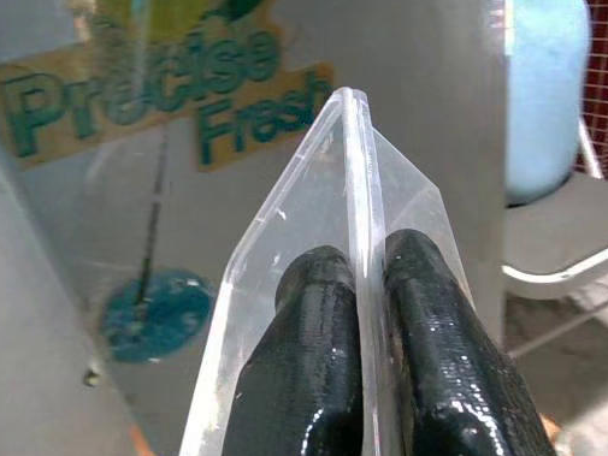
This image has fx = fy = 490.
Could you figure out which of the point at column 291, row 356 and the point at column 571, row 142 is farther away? My answer is the point at column 571, row 142.
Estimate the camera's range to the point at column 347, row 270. Maybe 3.2 in.
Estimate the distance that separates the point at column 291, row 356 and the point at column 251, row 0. About 10.9 in, straight-line.
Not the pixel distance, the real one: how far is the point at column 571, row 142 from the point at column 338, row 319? That's roughly 40.2 in.
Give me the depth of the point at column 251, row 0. Roughly 11.5 in.
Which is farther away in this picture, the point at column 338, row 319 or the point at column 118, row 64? I'd go with the point at column 118, row 64.
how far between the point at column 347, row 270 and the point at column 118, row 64 That's roughly 9.1 in.
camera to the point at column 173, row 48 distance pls Depth: 10.9 in.
